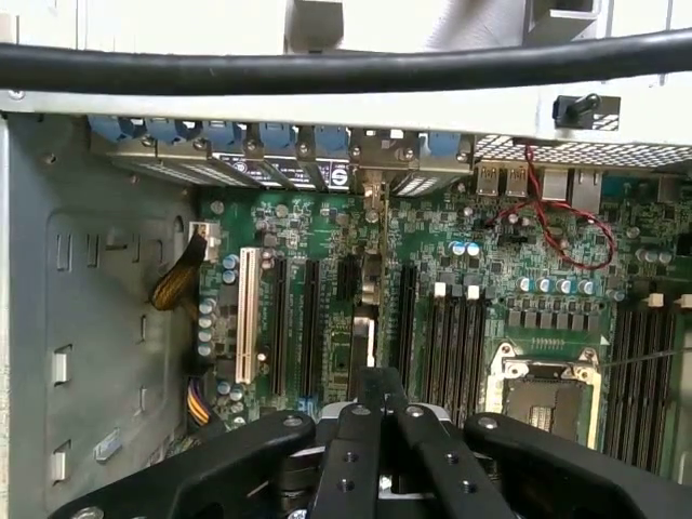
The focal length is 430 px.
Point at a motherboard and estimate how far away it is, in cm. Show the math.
Pixel: (325, 285)
Edge pixels: (200, 278), (684, 327)
Size in the image = √((684 - 200)² + (327 - 278)²) = 486 px
Actual size ≈ 31.9 cm
Depth = focal length × actual size / size in the image = 430 × 31.9 / 486 = 28.2 cm
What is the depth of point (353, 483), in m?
0.078
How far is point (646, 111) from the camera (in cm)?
12.2
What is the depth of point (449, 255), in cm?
27.6
